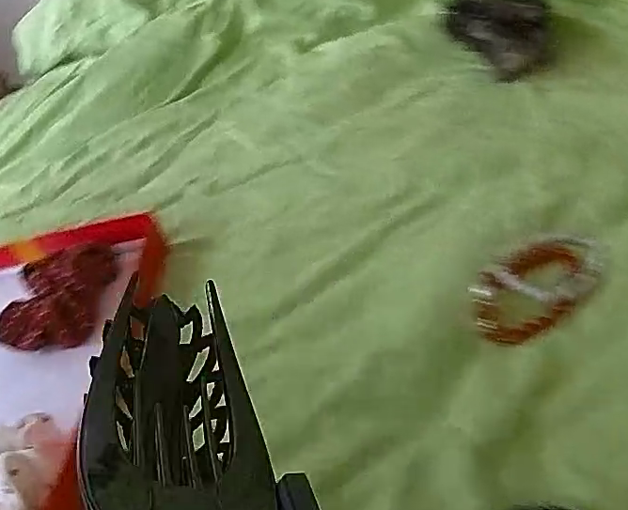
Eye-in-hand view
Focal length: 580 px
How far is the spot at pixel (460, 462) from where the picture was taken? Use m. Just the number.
0.229

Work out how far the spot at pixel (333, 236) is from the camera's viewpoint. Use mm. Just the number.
357

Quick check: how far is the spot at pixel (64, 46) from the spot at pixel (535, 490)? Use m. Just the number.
0.766

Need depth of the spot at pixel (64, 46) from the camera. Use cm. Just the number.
71.3

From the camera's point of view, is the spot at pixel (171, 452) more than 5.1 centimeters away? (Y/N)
Y

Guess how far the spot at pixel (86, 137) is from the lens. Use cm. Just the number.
58.5

